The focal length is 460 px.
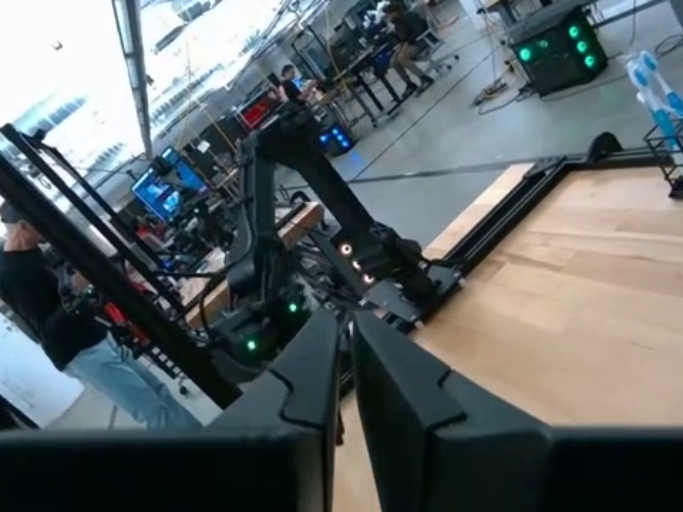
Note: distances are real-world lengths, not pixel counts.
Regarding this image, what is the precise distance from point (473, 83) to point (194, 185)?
3590 millimetres

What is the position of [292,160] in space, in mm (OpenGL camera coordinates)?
(-77, 148, -706)

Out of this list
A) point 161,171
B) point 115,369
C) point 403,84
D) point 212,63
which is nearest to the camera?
point 115,369

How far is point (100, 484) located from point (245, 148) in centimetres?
64.5

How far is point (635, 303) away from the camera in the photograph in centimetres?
57.1

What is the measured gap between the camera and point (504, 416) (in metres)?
0.063

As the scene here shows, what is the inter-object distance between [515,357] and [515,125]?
11.276 feet

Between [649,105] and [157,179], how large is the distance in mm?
3333

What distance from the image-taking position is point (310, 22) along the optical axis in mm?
5545

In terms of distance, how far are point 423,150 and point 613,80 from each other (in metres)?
1.807

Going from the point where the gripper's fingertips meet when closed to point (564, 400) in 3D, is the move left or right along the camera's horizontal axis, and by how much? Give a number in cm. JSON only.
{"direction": "right", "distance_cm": 24.2}

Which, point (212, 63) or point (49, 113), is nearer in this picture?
point (49, 113)

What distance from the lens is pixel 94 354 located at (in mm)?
1783

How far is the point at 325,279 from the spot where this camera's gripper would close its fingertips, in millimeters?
2806

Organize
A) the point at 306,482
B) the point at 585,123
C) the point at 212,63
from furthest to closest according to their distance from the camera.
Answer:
the point at 212,63, the point at 585,123, the point at 306,482

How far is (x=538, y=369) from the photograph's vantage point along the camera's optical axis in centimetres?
58.1

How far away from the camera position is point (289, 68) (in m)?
5.418

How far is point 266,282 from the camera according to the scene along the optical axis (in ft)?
1.833

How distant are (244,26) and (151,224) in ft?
9.368

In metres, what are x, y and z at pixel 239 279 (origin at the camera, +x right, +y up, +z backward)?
(-0.130, -0.030, -0.575)

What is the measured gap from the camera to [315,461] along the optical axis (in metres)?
0.050

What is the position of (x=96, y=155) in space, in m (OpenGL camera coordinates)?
(-2.442, 0.997, -4.368)

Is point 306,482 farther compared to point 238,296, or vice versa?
point 238,296

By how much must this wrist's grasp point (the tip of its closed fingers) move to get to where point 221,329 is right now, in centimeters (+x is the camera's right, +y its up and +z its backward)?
(-14.2, -6.7, -41.5)

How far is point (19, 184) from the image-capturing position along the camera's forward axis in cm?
58.0

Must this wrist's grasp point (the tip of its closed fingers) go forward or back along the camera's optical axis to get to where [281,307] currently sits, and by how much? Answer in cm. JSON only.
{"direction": "forward", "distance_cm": 44.6}

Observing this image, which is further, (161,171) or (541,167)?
(161,171)
